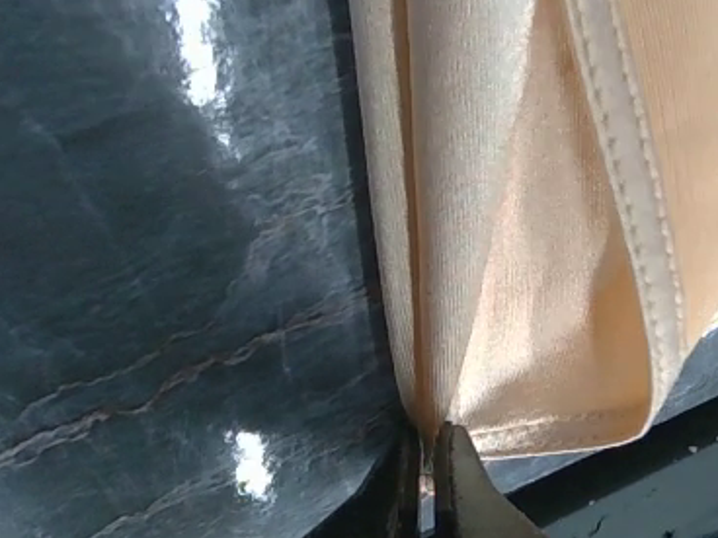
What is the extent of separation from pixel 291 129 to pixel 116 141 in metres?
0.022

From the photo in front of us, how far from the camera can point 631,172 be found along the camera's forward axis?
12.7cm

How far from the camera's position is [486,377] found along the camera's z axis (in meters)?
0.142

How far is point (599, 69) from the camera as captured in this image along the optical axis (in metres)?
0.113

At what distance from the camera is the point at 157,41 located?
0.293 feet

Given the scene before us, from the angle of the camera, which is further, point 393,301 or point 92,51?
point 393,301

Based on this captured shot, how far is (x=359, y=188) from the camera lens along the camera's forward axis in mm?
112

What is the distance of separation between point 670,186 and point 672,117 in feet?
0.045

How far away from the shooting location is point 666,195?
0.134 metres

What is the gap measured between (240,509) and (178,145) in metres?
0.071

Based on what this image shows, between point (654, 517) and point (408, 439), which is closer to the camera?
point (408, 439)

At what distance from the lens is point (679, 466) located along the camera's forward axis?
22.5 centimetres

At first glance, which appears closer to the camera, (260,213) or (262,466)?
(260,213)

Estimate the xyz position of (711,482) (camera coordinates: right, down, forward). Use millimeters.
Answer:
(119, 72, 243)

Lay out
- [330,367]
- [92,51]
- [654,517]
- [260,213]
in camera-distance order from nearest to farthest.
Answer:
[92,51] < [260,213] < [330,367] < [654,517]

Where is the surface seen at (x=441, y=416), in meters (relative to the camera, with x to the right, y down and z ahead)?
(0.015, 0.027, 0.140)

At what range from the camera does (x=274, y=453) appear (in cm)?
13.3

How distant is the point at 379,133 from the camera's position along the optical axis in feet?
0.349

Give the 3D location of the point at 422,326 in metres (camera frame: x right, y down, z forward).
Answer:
(0.011, 0.010, 0.129)

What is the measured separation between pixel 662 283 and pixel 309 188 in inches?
3.01

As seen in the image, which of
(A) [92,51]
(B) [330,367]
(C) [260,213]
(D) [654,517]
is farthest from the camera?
(D) [654,517]

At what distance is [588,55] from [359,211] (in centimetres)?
4.0

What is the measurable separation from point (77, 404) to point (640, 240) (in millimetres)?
98
